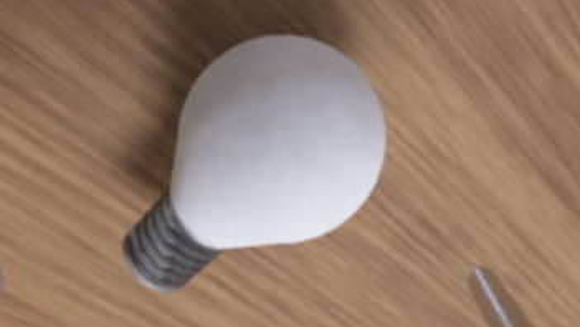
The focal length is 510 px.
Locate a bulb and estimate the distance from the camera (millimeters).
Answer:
[261, 157], 116 millimeters

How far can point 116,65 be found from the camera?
0.511ft

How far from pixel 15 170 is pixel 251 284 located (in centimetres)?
10.1

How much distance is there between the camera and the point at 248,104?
0.117 metres

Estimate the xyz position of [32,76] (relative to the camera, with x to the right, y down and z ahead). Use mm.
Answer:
(-81, -27, 155)

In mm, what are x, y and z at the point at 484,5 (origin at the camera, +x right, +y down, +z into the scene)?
(55, -45, 159)

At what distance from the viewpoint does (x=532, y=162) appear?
189 millimetres

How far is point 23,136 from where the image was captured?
0.540ft

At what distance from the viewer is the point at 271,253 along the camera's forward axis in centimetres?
20.1

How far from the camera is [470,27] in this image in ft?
0.530

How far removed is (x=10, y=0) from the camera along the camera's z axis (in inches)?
5.64

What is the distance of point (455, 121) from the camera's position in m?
0.178
